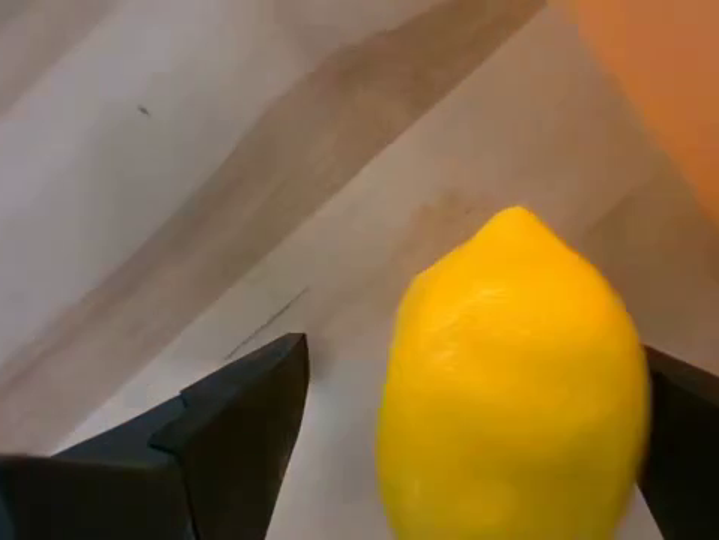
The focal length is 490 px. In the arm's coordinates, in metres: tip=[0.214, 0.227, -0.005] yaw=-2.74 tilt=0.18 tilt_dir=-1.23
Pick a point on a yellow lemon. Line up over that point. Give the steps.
Yellow lemon: pixel (516, 375)
Where the gripper would land: (458, 359)
Error right in the image ~ 0.004 m
Error up in the image ~ 0.010 m, after correcting for the viewing angle (in raw pixels, the point is below the landing spot)
Image right, in the arm's axes = (cos(yaw), sin(yaw)) = (cos(-2.74), sin(-2.74)) = (-0.920, -0.391)
Image up, in the arm's axes = (-sin(yaw), cos(yaw)) = (0.391, -0.920)
Move = error right * image right + error up * image up = 0.004 * (-0.920, -0.391) + 0.010 * (0.391, -0.920) = (0.000, -0.011) m
New position = tip + move = (0.214, 0.227) + (0.000, -0.011) = (0.214, 0.216) m
Distance to move = sqrt(0.000**2 + (-0.011)**2) = 0.011 m
Lined up already (within 0.02 m)? 0.011 < 0.02, so yes
